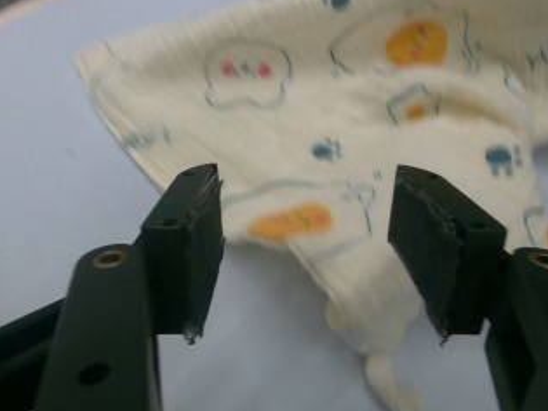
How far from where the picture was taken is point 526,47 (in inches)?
8.44

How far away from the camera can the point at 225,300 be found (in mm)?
168

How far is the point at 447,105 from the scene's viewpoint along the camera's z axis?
0.670ft

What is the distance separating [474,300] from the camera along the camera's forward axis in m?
0.074

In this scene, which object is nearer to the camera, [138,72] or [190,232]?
[190,232]

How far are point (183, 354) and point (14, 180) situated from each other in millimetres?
130

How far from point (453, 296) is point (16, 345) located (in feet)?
0.266

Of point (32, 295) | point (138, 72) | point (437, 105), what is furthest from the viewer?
point (138, 72)

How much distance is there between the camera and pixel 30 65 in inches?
9.38

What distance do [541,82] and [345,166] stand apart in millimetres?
133

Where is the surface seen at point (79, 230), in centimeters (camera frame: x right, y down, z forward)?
(-9.5, 1.2, 18.5)

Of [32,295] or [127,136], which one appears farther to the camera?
[127,136]

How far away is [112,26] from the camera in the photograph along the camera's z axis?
0.835 ft

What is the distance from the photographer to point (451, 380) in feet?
0.497

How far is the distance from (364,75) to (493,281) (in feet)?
0.574

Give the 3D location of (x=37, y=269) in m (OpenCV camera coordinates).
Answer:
(-0.109, 0.029, 0.176)

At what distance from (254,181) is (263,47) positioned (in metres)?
0.088

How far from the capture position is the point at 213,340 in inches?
6.30

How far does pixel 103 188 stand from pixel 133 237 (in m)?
0.034

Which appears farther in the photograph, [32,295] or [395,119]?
[395,119]

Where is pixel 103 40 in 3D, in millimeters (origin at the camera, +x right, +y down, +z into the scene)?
(-112, -108, 249)

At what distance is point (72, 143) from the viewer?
0.687 ft

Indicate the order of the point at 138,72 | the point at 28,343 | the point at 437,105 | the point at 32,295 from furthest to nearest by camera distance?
the point at 138,72, the point at 437,105, the point at 32,295, the point at 28,343
